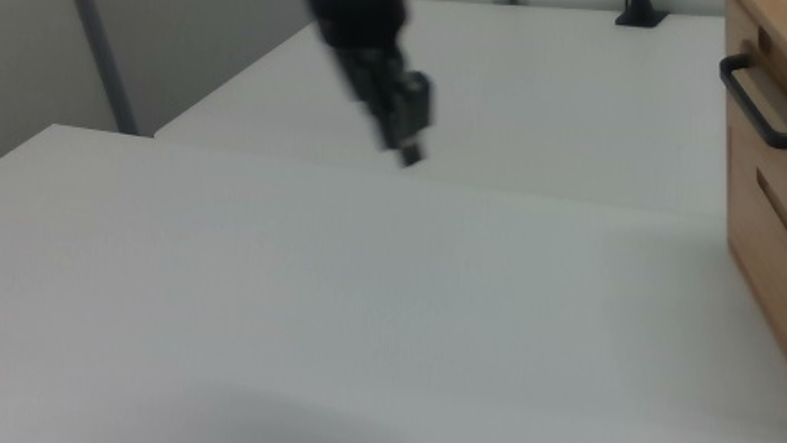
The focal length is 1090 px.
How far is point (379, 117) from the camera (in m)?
0.929
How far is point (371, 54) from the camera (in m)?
0.845
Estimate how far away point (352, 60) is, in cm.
87.7
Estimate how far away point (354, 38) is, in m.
0.824
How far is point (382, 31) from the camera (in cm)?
82.7
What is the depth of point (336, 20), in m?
0.816
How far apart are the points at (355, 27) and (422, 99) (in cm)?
7.6
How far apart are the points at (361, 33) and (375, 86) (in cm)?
5.7
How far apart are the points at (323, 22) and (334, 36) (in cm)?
1.3
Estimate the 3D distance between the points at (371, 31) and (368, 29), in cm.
0.3
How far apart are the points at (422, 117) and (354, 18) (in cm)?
10.6
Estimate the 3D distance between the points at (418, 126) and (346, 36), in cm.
9.8
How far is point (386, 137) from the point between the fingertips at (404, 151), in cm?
2.0
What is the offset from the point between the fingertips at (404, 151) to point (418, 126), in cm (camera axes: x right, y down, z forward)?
1.6, -1.5, -6.3
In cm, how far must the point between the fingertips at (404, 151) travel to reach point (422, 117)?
6.8
